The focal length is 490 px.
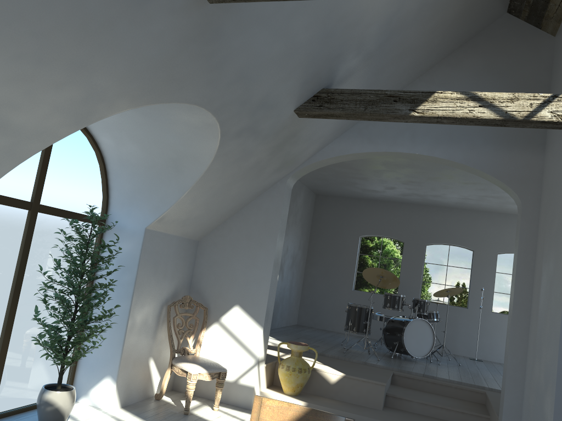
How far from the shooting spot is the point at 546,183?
474 centimetres

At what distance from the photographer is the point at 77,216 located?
4.76 metres

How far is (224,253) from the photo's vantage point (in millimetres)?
5937

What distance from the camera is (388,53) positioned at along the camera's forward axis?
4683 mm

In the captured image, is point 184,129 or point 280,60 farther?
point 184,129

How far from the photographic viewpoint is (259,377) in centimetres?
569

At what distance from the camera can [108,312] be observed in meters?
4.49

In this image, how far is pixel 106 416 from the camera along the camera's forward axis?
4.58 m

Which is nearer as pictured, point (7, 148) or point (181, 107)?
point (7, 148)

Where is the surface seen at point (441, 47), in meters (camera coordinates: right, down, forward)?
(1.72, -1.75, 5.22)

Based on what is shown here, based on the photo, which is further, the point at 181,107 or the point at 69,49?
the point at 181,107

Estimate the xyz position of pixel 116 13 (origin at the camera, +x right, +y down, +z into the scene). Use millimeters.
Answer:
(-887, -1058, 2617)

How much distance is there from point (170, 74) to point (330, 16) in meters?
1.31

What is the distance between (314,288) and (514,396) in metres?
6.21

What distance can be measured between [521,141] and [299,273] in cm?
617

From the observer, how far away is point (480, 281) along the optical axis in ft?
32.0

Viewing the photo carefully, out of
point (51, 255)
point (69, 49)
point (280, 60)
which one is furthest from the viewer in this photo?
point (51, 255)

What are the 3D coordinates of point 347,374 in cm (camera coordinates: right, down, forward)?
(82, 202, 601)

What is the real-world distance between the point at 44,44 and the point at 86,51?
24cm

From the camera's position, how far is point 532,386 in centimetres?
436

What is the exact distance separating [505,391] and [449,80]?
10.9 ft

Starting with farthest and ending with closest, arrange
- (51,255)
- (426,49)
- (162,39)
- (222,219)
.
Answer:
(222,219) → (426,49) → (51,255) → (162,39)

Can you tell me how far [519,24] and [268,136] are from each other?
3.08 metres
